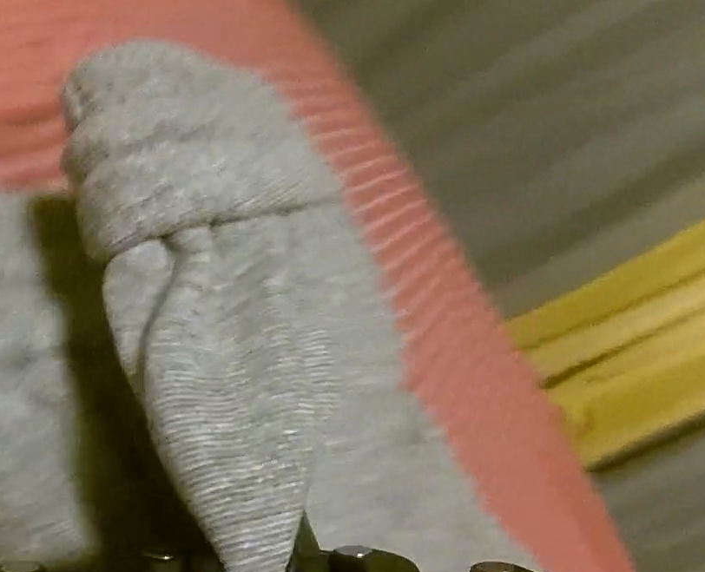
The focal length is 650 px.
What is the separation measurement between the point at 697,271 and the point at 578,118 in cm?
32.3

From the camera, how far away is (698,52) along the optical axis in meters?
0.887

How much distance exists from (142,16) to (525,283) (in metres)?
0.911

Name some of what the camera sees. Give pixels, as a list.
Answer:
- pants [232,347]

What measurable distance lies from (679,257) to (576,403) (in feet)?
1.097

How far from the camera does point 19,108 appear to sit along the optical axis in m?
0.230

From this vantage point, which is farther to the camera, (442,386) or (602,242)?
(602,242)

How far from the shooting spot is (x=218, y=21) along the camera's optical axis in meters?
0.379

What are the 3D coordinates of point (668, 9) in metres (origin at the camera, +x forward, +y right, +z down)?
(0.883, 0.514, -0.447)

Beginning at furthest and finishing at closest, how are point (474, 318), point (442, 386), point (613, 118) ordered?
point (613, 118)
point (474, 318)
point (442, 386)

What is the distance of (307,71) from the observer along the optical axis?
0.463 m

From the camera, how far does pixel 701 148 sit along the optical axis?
3.055 feet

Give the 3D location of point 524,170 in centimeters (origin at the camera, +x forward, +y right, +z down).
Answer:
(105.8, 29.1, -19.6)

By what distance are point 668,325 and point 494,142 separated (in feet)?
1.420

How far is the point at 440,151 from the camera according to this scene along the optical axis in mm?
1100

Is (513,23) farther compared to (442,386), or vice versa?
(513,23)

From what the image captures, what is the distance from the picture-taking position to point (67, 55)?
0.861 feet

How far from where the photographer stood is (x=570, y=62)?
0.972 metres
